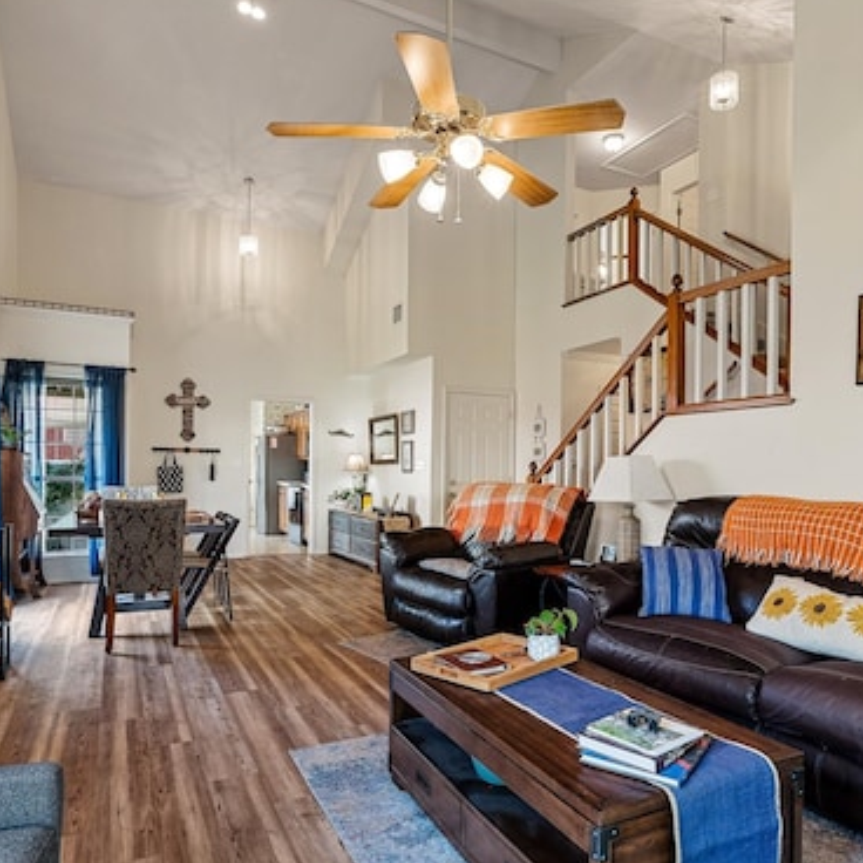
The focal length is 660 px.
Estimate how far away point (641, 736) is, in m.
1.646
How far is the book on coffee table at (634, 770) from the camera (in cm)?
158.8
